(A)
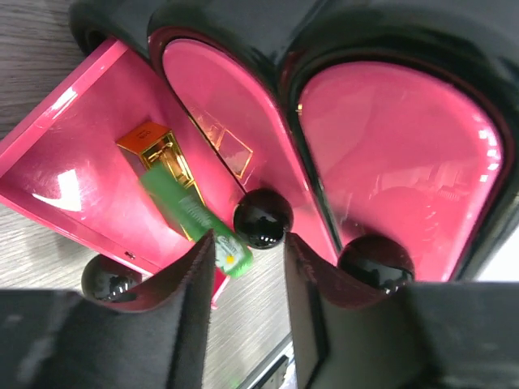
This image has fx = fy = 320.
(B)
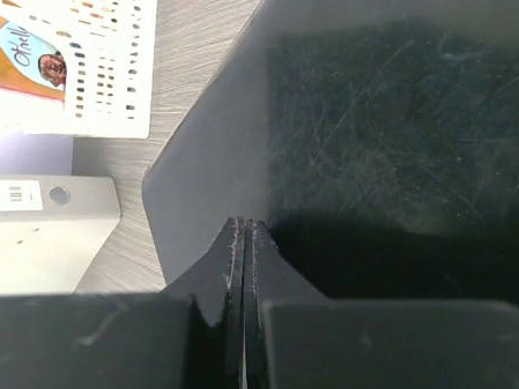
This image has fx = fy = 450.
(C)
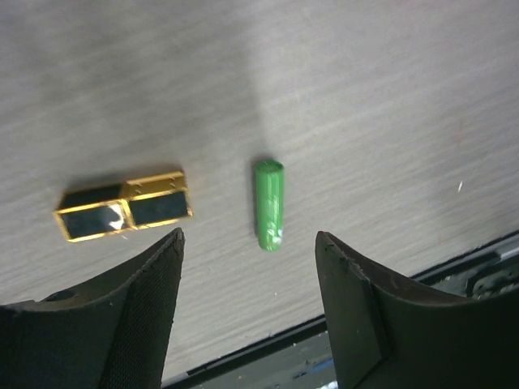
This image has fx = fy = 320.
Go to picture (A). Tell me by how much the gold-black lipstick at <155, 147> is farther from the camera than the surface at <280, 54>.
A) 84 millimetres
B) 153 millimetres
A
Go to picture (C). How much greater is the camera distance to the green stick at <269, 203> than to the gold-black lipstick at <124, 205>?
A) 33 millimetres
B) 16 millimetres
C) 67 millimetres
A
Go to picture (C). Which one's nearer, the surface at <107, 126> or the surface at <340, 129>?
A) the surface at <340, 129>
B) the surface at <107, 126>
B
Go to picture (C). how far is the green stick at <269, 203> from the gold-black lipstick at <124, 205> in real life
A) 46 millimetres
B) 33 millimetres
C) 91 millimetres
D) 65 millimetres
C
